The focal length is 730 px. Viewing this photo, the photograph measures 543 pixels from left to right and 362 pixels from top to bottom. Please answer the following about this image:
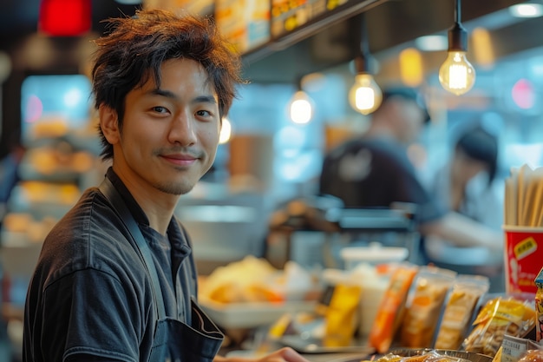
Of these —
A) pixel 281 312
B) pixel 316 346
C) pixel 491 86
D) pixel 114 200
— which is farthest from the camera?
pixel 491 86

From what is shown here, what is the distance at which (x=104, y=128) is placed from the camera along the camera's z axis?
203 centimetres

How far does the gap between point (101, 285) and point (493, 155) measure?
15.1 ft

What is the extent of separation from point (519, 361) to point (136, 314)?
2.73 ft

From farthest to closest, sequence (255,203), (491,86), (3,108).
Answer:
(3,108)
(491,86)
(255,203)

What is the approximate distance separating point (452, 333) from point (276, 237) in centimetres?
257

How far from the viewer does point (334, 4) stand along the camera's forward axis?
2617 mm

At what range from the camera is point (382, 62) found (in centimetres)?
712

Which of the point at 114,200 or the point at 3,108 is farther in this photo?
the point at 3,108

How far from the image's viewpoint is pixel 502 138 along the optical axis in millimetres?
7926

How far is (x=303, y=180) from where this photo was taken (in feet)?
34.3

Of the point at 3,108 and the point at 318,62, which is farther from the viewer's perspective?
the point at 3,108

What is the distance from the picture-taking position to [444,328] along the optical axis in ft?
7.04

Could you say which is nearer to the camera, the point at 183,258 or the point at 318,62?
the point at 183,258

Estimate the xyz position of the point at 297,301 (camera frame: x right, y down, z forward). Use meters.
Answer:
(0.13, 0.60, 3.65)

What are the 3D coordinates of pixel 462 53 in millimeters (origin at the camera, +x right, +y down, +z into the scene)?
(559, -373, 2148)

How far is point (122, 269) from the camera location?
1669mm

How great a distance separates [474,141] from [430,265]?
301 centimetres

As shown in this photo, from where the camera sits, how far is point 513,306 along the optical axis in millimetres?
1795

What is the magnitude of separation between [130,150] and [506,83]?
6.81m

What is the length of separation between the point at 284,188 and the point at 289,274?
20.4ft

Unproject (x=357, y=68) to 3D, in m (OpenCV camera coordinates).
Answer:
(0.35, -0.46, 2.99)

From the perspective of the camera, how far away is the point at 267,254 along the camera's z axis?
15.7ft
